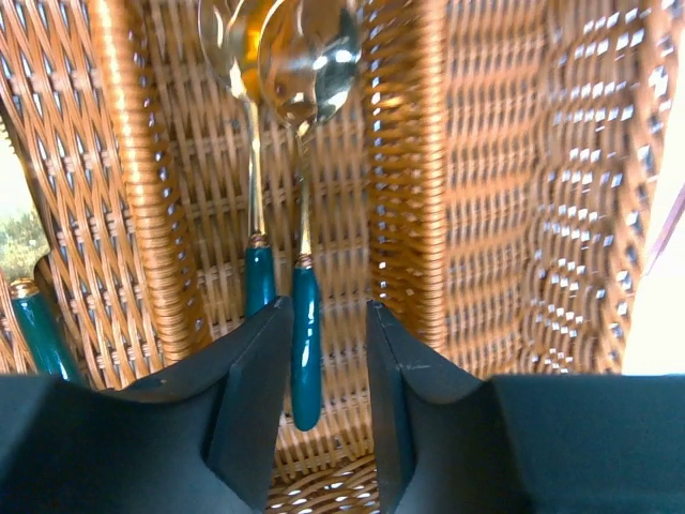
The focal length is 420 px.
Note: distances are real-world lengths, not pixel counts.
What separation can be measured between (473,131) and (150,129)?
0.14 meters

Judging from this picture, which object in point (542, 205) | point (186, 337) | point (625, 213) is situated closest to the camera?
point (186, 337)

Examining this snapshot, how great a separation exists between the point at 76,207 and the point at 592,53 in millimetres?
208

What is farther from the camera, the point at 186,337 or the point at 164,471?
the point at 186,337

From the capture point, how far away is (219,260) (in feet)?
0.56

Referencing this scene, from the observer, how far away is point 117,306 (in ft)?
0.53

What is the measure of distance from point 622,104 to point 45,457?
7.95 inches

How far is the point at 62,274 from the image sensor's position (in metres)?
0.15

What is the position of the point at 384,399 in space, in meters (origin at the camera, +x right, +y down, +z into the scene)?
(0.009, 0.028, 0.085)

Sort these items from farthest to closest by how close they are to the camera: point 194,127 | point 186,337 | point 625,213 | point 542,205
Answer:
point 542,205 > point 625,213 > point 194,127 > point 186,337

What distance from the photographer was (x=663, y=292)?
302 millimetres

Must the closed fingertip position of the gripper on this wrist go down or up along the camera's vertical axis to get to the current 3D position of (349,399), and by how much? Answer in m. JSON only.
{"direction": "down", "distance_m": 0.055}

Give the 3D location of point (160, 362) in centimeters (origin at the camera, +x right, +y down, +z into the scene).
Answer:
(-7.6, 4.2, 17.4)

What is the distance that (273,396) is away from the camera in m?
0.12

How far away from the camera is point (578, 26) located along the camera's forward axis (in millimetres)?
173

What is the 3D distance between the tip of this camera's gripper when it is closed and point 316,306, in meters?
0.03

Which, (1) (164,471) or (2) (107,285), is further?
(2) (107,285)

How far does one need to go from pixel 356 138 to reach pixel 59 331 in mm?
136

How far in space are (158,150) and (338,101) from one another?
0.07 m

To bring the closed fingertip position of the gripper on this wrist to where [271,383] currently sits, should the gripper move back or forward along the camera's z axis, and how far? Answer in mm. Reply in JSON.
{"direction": "back", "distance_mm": 34}

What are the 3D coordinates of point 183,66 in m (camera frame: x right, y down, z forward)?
(-0.056, -0.068, 0.146)

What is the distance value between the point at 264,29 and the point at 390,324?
0.10 m

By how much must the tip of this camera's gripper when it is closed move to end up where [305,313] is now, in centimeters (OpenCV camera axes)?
(-1.0, 0.6, 2.9)

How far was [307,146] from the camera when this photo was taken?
169 millimetres

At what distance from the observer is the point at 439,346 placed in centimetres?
15.6

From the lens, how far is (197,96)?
0.15 metres

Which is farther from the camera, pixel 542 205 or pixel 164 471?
pixel 542 205
